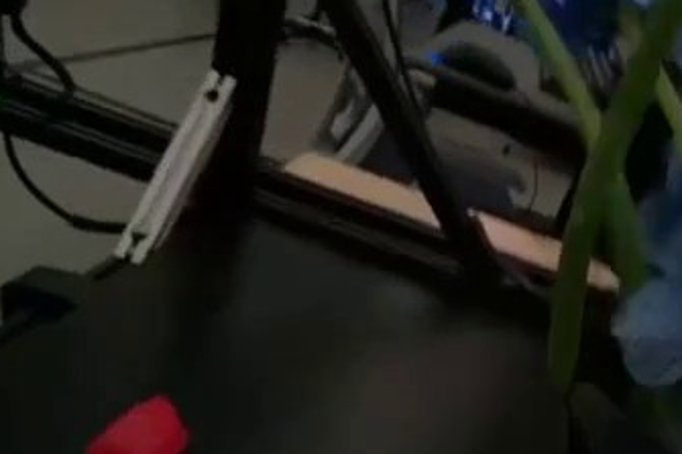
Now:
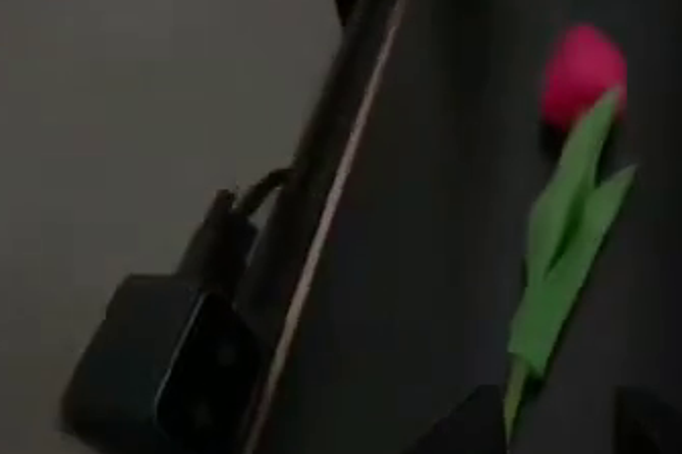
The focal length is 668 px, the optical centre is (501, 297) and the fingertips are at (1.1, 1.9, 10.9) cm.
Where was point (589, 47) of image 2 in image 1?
[145, 418]
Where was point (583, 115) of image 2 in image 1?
out of view
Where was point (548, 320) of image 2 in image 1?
out of view
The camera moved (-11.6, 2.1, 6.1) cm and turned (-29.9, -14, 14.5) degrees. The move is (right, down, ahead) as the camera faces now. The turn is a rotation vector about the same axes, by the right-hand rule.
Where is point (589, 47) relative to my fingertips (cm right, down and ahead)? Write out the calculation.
Match in image 1: (145, 418)
Lens distortion: small
Corrected for the turn = (145, 418) rotated by (29.9, 14, -14.5) degrees = (326, 128)
Shift in x = 326 - 589 = -263 px
Pixels from centre = 326 - 501 = -175 px
Depth = (focal length * move right - pixels from centre * move ahead) / shift = (668 * (-11.6) - (-175) * 6.1) / (-263) = (-7748.8 - (-1067.5)) / (-263) = -6681.3 / (-263) = 25.4 cm
Right of the camera = (x - centre x) * depth / focal length = (589 - 501) * 25.4 / 668 = 3.3 cm
Down from the camera = (y - centre y) * depth / focal length = (47 - 297) * 25.4 / 668 = -9.5 cm
From the fingertips = (right, down, depth) - fingertips = (3.3, -9.5, 25.4) - (1.1, 1.9, 10.9) = (2.2, -11.4, 14.5) cm
If I closed now, would that point be between the fingertips? no
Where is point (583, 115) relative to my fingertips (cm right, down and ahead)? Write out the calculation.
Match in image 1: out of view, so can't triangulate
Depth ~ 24.0 cm
Right of the camera = (x - centre x) * depth / focal length = (583 - 501) * 24.0 / 668 = 2.9 cm
Down from the camera = (y - centre y) * depth / focal length = (115 - 297) * 24.0 / 668 = -6.5 cm
From the fingertips = (right, down, depth) - fingertips = (2.9, -6.5, 24.0) - (1.1, 1.9, 10.9) = (1.8, -8.4, 13.1) cm
If I closed now, would that point be between the fingertips? no
